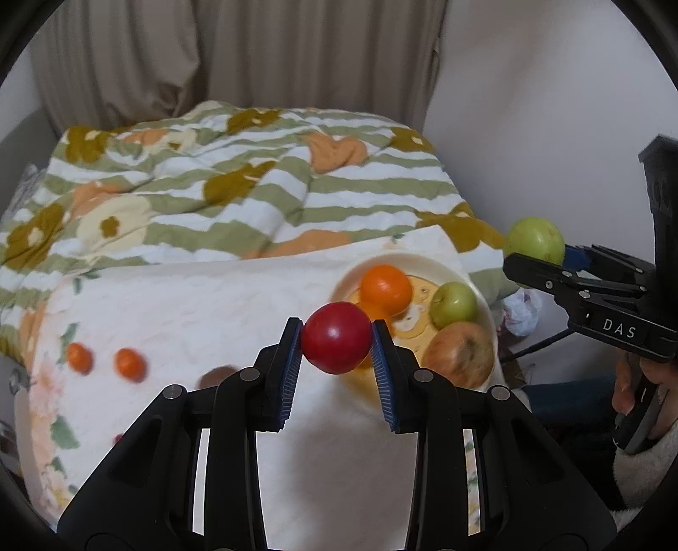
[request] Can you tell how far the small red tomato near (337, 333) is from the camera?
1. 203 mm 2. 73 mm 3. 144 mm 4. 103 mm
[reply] 4
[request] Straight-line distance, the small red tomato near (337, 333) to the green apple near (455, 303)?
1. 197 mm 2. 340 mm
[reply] 1
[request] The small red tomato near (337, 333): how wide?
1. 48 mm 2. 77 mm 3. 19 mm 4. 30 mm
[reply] 4
